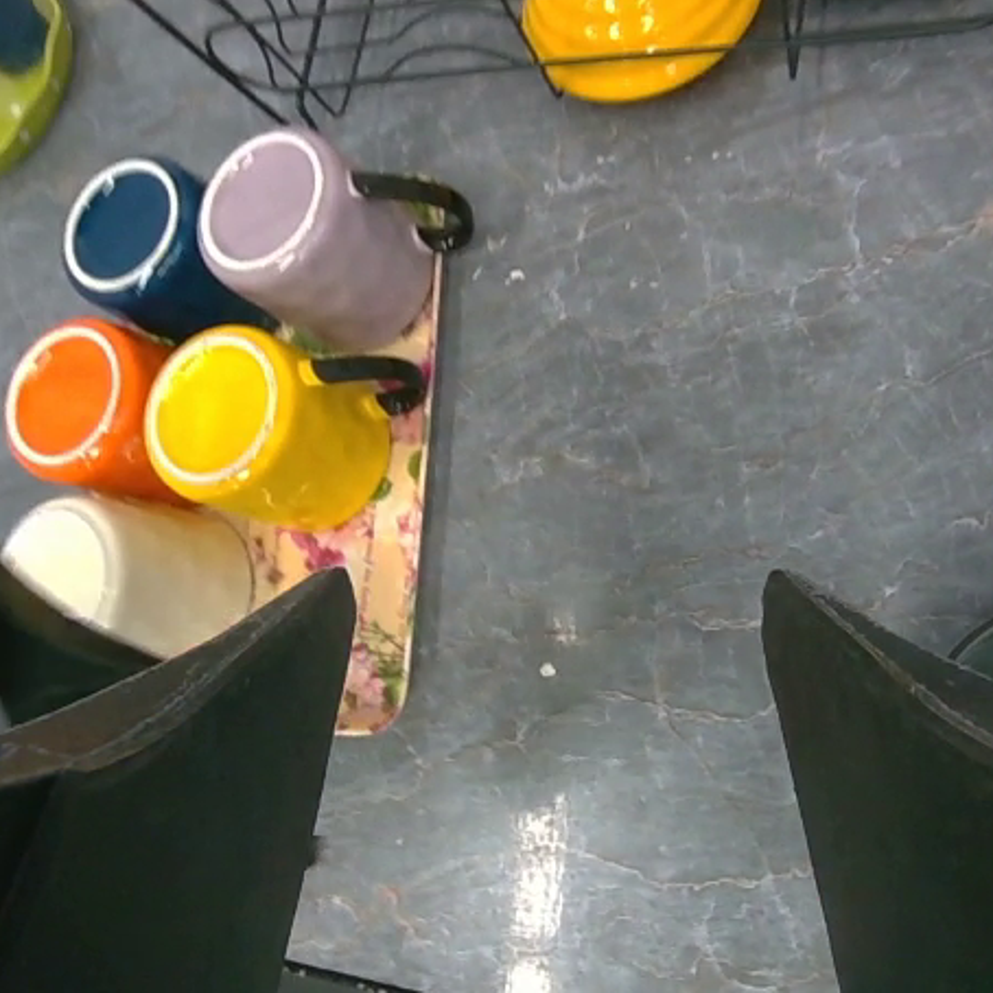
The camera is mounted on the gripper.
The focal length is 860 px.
Starting from the centre of the picture, which direction leads away from the cream mug at pixel (103, 567), left or right?
A. left B. right
B
With x growing to the right, is centre_x minus the yellow mug at pixel (254, 421)'s x greater than zero?
A. yes B. no
A
Suppose I flip the picture like a mirror. Where does the cream mug at pixel (103, 567) land relative to the yellow mug at pixel (254, 421): right or left?
A. left B. right
B
